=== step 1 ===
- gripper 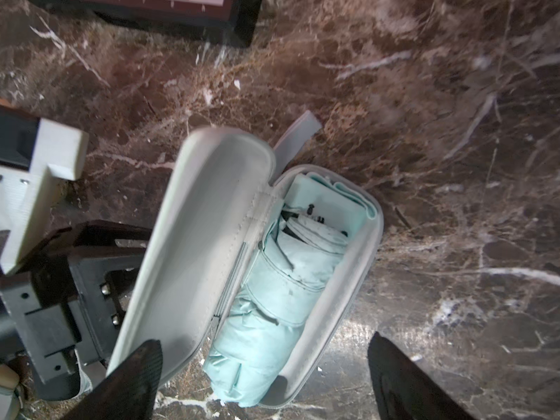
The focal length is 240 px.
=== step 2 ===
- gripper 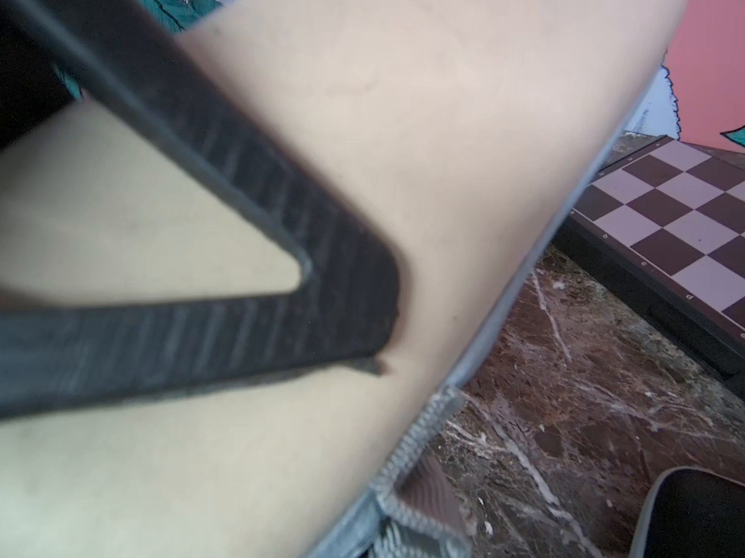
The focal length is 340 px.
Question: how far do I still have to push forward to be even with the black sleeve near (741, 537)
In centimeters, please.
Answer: 2.1

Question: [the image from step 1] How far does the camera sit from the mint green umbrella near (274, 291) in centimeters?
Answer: 15.0

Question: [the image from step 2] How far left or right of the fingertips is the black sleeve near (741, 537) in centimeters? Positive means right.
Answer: 15.1

